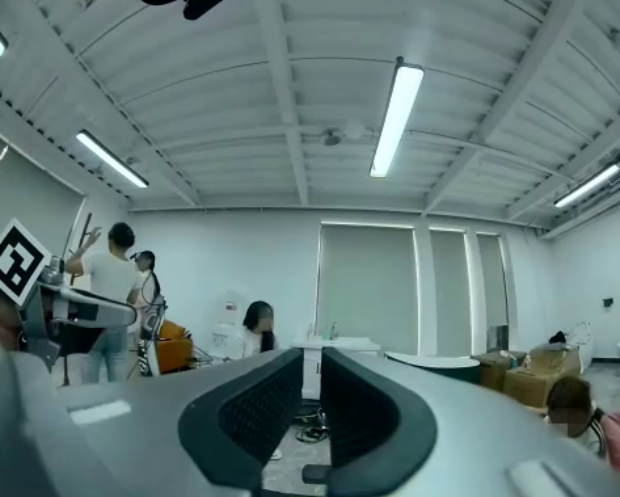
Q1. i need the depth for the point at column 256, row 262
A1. 2.87 meters

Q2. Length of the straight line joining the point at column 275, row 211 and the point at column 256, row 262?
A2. 0.86 meters

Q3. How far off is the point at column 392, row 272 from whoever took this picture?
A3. 2.77 meters

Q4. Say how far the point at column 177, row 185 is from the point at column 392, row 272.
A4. 3.40 meters

